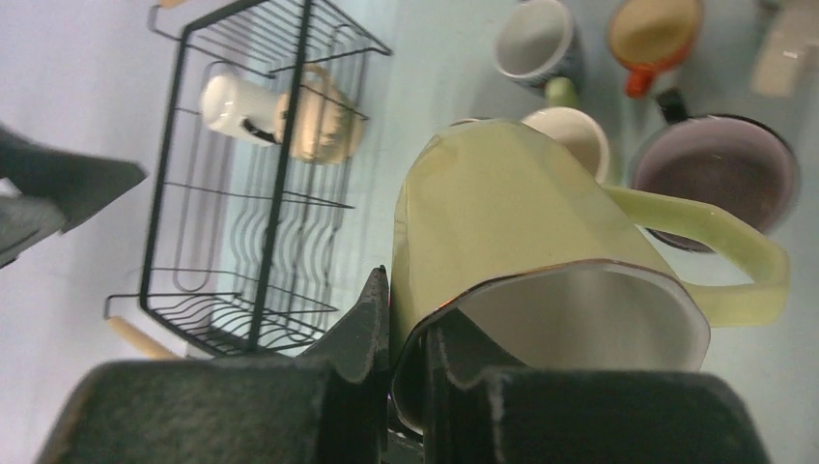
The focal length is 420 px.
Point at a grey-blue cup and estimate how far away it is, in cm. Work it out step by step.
Location: (538, 55)
Endpoints: (494, 44), (579, 44)
Span in the image = 579 - 494 = 85 px
Real span: about 7.1 cm
Depth = focal length * real span / span in the image = 420 * 7.1 / 85 = 35.1 cm
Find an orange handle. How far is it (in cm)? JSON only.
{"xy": [640, 77], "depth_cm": 32.6}
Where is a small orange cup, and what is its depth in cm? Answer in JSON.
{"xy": [655, 24], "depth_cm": 32.7}
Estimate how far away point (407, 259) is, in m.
0.112
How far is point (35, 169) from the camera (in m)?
0.285
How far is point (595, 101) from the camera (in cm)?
39.3
